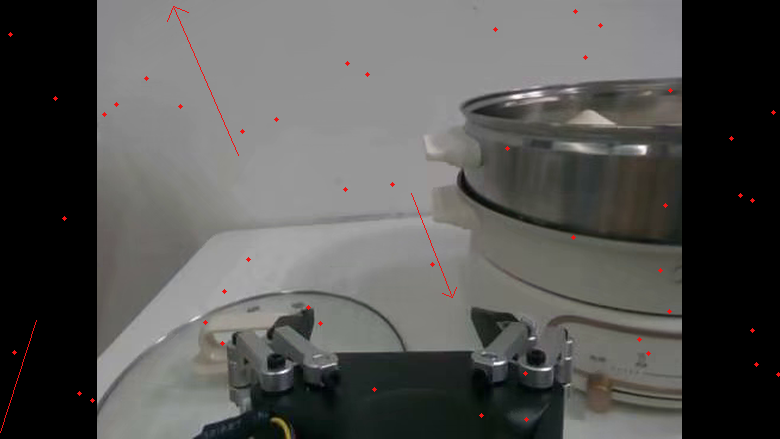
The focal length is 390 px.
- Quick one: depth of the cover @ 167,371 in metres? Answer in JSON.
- {"value_m": 0.376}
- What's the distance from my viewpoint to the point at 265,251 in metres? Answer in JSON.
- {"value_m": 0.612}
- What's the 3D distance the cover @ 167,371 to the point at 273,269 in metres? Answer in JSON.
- {"value_m": 0.207}
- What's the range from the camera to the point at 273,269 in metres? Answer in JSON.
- {"value_m": 0.560}
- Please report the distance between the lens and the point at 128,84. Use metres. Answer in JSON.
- {"value_m": 0.607}
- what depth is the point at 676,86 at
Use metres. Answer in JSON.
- {"value_m": 0.435}
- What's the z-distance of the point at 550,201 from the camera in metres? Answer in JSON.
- {"value_m": 0.276}
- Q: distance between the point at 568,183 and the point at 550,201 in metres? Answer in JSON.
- {"value_m": 0.019}
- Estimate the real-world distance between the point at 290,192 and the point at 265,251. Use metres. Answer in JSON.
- {"value_m": 0.123}
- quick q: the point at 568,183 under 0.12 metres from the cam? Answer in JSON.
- {"value": false}
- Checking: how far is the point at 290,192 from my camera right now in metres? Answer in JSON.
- {"value_m": 0.684}
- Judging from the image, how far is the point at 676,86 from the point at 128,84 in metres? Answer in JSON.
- {"value_m": 0.753}
